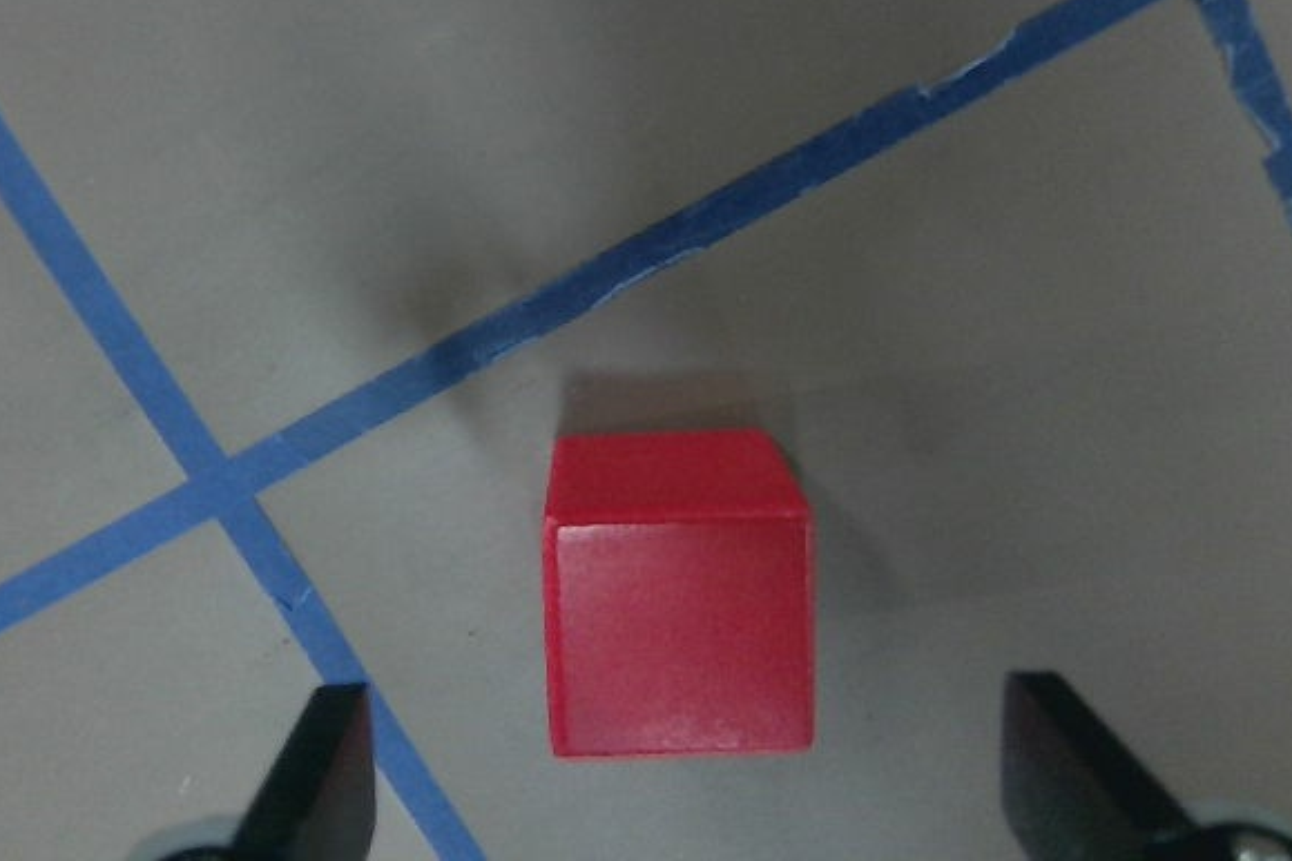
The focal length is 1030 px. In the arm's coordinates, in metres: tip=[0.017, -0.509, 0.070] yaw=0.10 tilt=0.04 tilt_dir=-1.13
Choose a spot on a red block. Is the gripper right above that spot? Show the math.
Red block: pixel (675, 531)
Where the gripper would land: (667, 623)
Gap right in the picture: about 0.002 m
Gap up in the picture: about 0.017 m
Picture right, in the arm's axes = (cos(yaw), sin(yaw)) = (cos(0.10), sin(0.10)) = (0.995, 0.100)
Picture up, in the arm's axes = (-sin(yaw), cos(yaw)) = (-0.100, 0.995)
Move = gap right * picture right + gap up * picture up = 0.002 * (0.995, 0.100) + 0.017 * (-0.100, 0.995) = (0.000, 0.017) m
New position = tip + move = (0.017, -0.509) + (0.000, 0.017) = (0.017, -0.492) m
Length of the move = sqrt(0.000^2 + 0.017^2) = 0.017 m
Lined up (within 0.02 m)? 0.017 < 0.02, so yes
